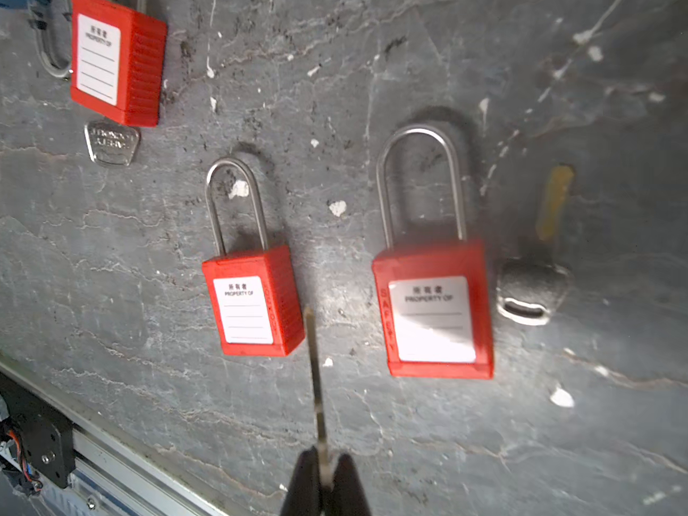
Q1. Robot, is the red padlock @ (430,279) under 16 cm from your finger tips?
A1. yes

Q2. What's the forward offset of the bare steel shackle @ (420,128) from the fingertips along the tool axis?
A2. 6.9 cm more.

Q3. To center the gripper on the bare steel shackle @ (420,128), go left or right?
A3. Right!

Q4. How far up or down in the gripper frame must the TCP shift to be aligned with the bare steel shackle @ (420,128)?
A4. Shift 7.1 cm up.

